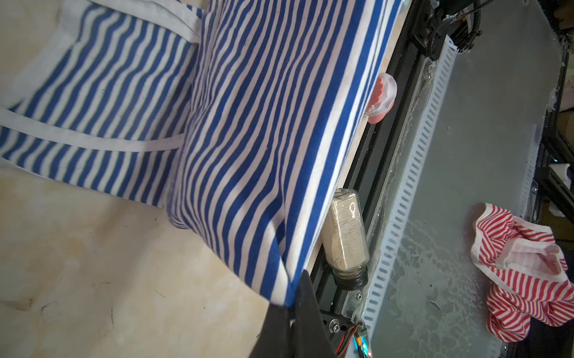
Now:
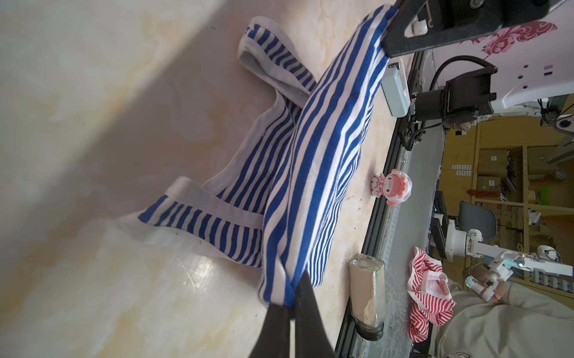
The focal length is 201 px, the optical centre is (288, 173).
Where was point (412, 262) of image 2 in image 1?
[477, 223]
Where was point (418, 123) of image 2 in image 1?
[451, 18]
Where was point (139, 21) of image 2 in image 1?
out of view
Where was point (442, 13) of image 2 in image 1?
out of view
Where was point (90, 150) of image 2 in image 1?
out of view
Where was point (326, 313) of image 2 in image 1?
hidden
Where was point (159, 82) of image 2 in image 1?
out of view
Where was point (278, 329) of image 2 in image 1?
on the gripper
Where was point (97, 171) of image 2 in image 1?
out of view
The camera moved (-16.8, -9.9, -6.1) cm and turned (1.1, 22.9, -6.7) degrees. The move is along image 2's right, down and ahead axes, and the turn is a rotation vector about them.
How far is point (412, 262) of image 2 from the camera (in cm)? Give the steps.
In image 1: (477, 223)
Lens distortion: small
Without the rotation = (477, 223) rotated by (-1.1, -22.9, 6.7) degrees = (358, 229)
Shift in x = 358 - 412 = -54 px
Pixels from centre = 358 - 288 = 70 px
Depth = (focal length * move right - pixels from centre * move ahead) / shift = (201 * (-16.8) - 70 * (-6.1)) / (-54) = (-3376.8 - (-427)) / (-54) = -2949.8 / (-54) = 54.6 cm
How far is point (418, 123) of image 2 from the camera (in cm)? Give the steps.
In image 1: (451, 18)
Lens distortion: small, but non-square pixels can throw off triangulation
Estimated depth: about 50.3 cm
